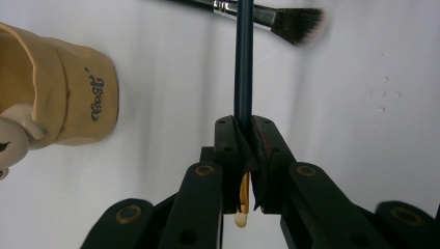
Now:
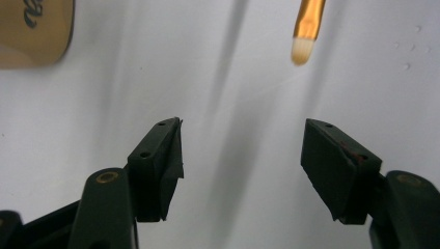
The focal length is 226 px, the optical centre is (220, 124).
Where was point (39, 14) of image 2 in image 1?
[99, 111]
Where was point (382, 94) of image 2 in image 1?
[364, 135]
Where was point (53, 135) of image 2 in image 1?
[109, 186]
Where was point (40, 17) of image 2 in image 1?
[100, 112]
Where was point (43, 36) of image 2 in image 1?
[101, 124]
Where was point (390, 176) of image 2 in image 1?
on the gripper
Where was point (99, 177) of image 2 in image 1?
on the gripper
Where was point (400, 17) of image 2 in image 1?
[368, 72]
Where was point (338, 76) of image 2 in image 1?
[324, 123]
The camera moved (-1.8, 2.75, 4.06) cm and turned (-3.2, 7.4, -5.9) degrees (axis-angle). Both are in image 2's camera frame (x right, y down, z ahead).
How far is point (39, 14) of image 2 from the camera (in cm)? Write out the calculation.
Same point in image 1: (99, 111)
Lens distortion: small
Without the rotation = (99, 111) rotated by (3.2, -7.4, 5.9) degrees = (60, 82)
Parallax in y = 82 - 14 = 68 px
Pixels from centre = 82 - 124 = -42 px
Depth = (focal length * move down - pixels from centre * move ahead) / parallax = (226 * 2.75 - (-42) * 4.06) / 68 = (621.5 - (-170.52)) / 68 = 792.02 / 68 = 11.6 cm
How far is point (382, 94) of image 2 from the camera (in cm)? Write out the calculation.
Same point in image 1: (364, 135)
Lens distortion: small
Without the rotation = (364, 135) rotated by (3.2, -7.4, 5.9) degrees = (325, 134)
Parallax in x = 325 - 382 = -57 px
Pixels from centre = 325 - 220 = 105 px
Depth = (focal length * move right - pixels from centre * move ahead) / parallax = (226 * (-1.8) - 105 * 4.06) / (-57) = (-406.8 - 426.3) / (-57) = -833.1 / (-57) = 14.6 cm
